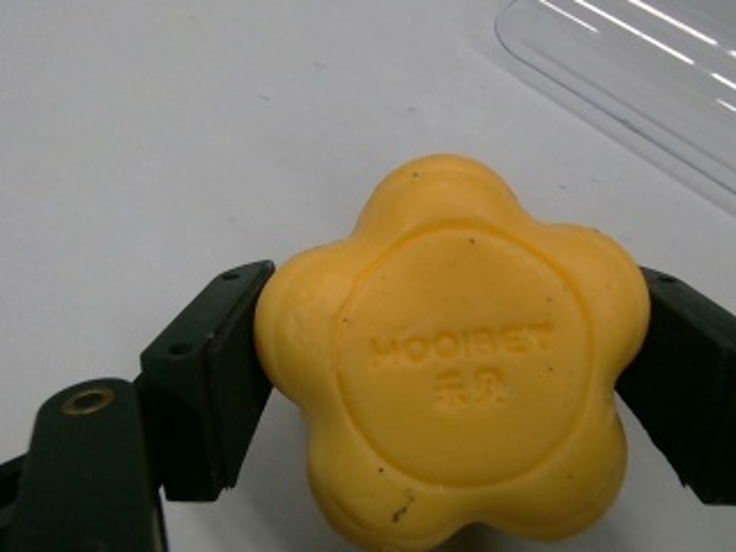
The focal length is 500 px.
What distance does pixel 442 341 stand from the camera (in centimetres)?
6.7

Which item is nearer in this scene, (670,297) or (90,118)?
(670,297)

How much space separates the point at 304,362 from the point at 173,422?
19 mm

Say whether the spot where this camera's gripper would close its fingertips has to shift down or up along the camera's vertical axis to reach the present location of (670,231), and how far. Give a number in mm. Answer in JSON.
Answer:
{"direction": "up", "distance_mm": 19}

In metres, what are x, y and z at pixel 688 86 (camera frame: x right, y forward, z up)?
(0.107, 0.159, 0.063)

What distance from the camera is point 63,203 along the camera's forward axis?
146mm

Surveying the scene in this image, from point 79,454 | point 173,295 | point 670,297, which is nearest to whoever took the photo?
point 79,454

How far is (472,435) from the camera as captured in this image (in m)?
0.067

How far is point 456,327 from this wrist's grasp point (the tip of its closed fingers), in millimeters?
45

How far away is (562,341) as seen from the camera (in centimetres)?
6.6

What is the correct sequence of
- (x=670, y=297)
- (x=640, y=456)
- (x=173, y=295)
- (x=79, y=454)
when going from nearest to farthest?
(x=79, y=454) < (x=670, y=297) < (x=640, y=456) < (x=173, y=295)

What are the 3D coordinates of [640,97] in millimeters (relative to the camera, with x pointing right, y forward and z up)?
(89, 158, 58)

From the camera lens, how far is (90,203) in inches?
5.75

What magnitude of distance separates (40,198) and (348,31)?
11.2cm

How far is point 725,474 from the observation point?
67 millimetres

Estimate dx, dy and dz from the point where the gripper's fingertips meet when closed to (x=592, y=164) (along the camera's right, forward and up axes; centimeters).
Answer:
(5.2, 3.4, 4.0)

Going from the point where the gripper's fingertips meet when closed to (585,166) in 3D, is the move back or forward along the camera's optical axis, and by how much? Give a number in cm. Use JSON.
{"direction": "forward", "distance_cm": 3.4}

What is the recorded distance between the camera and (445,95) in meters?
0.161

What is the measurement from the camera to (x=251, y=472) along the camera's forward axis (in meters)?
0.112

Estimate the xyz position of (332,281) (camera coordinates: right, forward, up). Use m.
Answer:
(-0.005, 0.070, -0.001)

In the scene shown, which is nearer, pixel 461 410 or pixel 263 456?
pixel 461 410

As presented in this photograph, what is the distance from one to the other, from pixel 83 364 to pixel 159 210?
4.6cm

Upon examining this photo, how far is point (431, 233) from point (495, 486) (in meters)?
0.035

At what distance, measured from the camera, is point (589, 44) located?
0.169 m

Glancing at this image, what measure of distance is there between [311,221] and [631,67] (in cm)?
12.1

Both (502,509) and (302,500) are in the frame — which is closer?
(502,509)

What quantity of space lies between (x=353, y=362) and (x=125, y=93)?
0.143 metres
